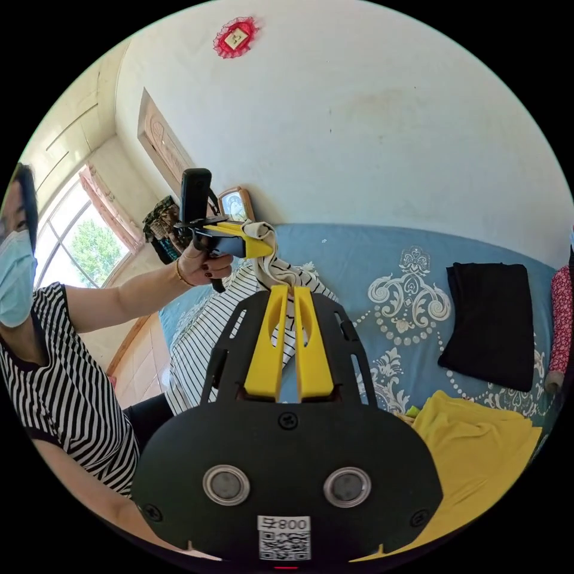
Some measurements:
point (344, 281) observed depth (cm): 59.3
lens-to-clock at (234, 204) distance (cm): 118.9
the bed at (359, 263) distance from lens (cm): 61.2
point-to-point distance the bed at (359, 263)–the striped shirt at (203, 335) (cm): 76.9
sensor-to-striped shirt at (203, 335) distance (cm): 73.3
